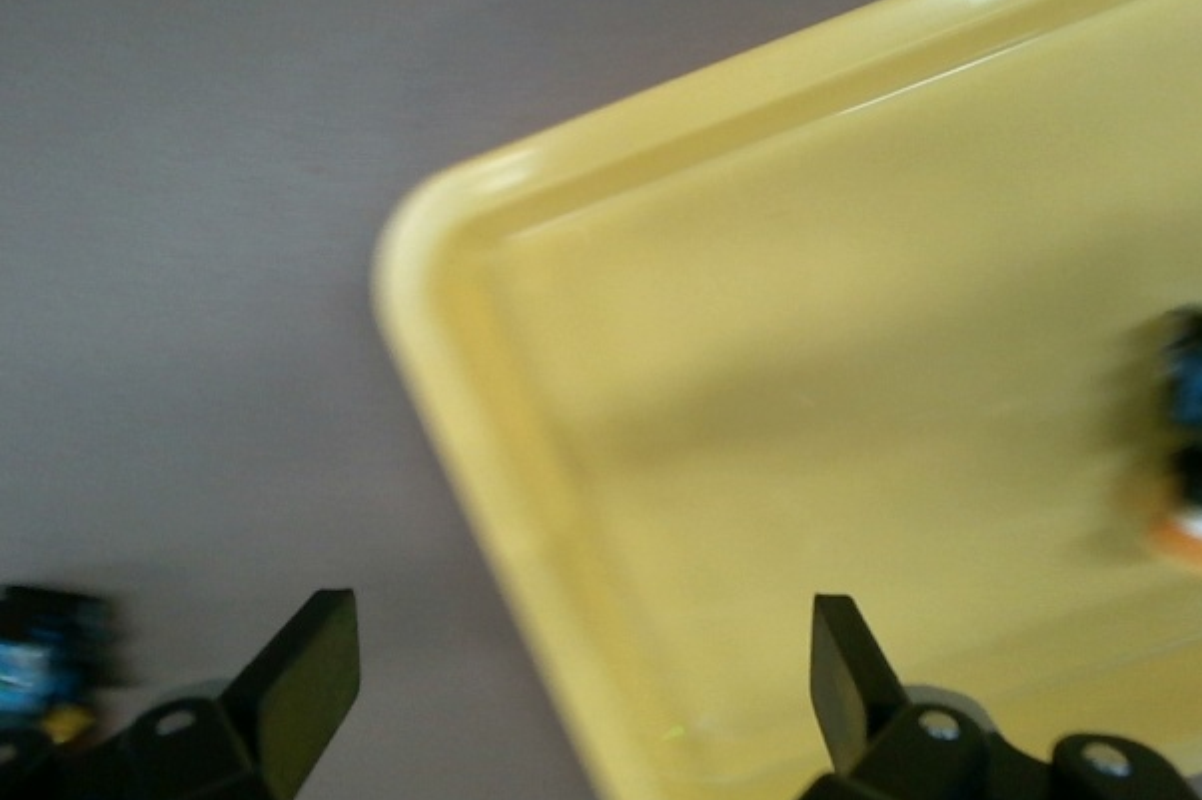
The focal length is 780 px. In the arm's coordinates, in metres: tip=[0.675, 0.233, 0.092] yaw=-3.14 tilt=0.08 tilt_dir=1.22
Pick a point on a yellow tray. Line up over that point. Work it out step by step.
Yellow tray: pixel (783, 328)
Where the gripper would land: (616, 455)
Offset right in the picture ≈ 0.054 m
Offset up in the picture ≈ 0.043 m
Picture right, in the arm's axes = (cos(yaw), sin(yaw)) = (cos(-3.14), sin(-3.14)) = (-1.000, -0.002)
Picture up, in the arm's axes = (-sin(yaw), cos(yaw)) = (0.002, -1.000)
Move = offset right · picture right + offset up · picture up = 0.054 · (-1.000, -0.002) + 0.043 · (0.002, -1.000) = (-0.054, -0.043) m
Goal = tip + move = (0.675, 0.233) + (-0.054, -0.043) = (0.621, 0.190) m
Distance to move = √((-0.054)² + (-0.043)²) = 0.069 m
Lined up to begin with (within 0.02 m)? 0.069 ≥ 0.02, so no
